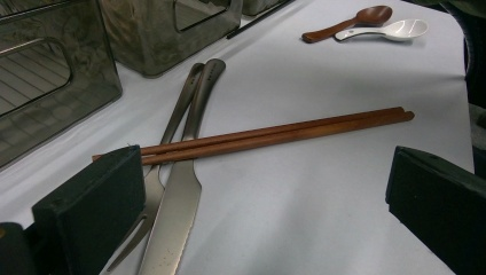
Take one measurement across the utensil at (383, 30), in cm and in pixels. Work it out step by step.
Physical size ≈ 11.1 cm
Edges: (345, 30), (426, 30)
Size in pixels = 426 − 345 = 81 px
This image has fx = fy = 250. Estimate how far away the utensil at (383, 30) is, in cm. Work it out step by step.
Depth = focal length × physical size / size in pixels = 250 × 11.1 / 81 = 34.3 cm
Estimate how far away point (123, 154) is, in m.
0.074
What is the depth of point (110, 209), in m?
0.065
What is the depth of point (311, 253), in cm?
13.6
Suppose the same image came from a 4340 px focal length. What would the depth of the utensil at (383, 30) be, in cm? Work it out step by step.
Depth = focal length × physical size / size in pixels = 4340 × 11.1 / 81 = 594.7 cm
